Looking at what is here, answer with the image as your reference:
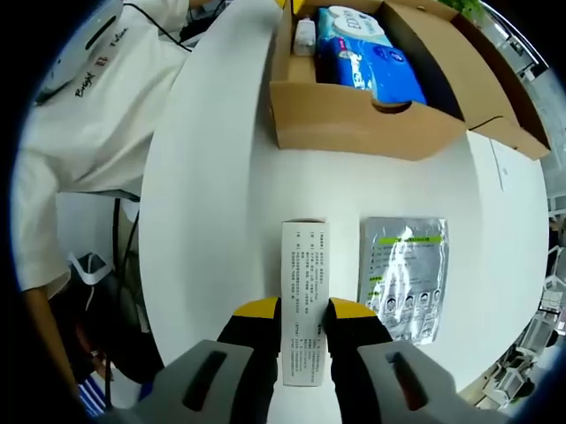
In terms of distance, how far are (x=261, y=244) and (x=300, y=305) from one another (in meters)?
0.087

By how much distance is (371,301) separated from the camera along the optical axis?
6.47 inches

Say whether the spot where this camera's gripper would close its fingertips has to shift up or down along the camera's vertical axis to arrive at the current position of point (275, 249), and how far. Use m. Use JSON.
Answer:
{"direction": "up", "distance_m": 0.024}

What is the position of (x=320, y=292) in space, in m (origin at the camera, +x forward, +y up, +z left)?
(0.098, -0.043, -0.013)

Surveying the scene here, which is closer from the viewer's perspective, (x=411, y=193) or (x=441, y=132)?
(x=441, y=132)

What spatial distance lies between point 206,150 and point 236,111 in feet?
0.192

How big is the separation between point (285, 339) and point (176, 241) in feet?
0.514

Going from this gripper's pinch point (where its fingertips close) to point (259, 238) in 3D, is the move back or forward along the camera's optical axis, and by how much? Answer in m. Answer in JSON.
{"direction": "forward", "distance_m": 0.046}

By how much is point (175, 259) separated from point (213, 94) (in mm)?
212

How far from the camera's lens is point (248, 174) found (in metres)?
0.179

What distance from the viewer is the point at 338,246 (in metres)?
0.172

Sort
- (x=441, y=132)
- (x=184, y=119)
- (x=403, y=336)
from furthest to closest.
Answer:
1. (x=184, y=119)
2. (x=403, y=336)
3. (x=441, y=132)

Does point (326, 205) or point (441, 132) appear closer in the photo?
point (441, 132)

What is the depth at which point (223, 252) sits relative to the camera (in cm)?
17.2

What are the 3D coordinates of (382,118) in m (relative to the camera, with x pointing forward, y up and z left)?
(0.110, 0.069, -0.061)

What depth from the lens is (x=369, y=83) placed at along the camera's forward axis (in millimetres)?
125

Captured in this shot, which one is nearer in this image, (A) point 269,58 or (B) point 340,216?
(B) point 340,216

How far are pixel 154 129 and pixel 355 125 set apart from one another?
0.274m

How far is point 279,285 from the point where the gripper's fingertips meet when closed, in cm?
5.1

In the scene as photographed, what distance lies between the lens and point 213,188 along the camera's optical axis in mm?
178

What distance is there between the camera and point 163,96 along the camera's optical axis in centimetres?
19.4

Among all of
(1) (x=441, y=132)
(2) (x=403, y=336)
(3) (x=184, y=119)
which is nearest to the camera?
(1) (x=441, y=132)

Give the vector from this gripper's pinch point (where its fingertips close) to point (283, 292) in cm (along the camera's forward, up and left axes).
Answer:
(-2.9, 1.2, 1.9)

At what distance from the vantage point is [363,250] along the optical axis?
17.1 centimetres

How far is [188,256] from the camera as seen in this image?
0.172 metres

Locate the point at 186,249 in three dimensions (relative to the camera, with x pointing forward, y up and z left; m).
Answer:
(0.172, -0.036, 0.119)

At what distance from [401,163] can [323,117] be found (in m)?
0.116
